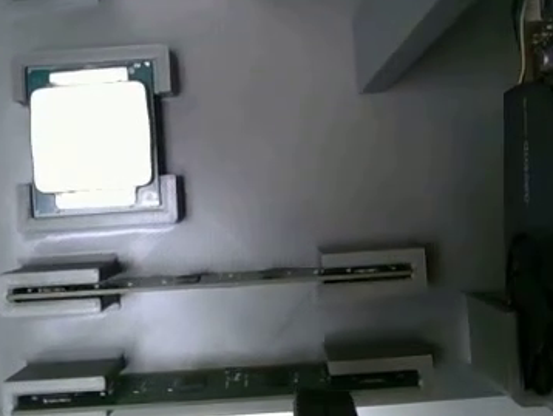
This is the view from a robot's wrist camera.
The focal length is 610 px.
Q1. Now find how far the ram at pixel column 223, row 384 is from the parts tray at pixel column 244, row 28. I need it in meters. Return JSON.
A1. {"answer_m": 0.130}

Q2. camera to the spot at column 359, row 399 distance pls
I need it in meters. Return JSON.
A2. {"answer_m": 0.213}

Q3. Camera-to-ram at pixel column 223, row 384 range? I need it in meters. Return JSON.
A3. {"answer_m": 0.216}

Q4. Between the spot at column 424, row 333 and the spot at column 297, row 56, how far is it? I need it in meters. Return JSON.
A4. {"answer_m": 0.114}

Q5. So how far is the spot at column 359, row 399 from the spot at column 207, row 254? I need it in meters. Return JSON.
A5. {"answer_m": 0.074}

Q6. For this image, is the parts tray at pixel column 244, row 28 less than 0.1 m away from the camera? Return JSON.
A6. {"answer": false}

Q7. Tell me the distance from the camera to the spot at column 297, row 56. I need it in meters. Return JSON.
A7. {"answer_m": 0.227}

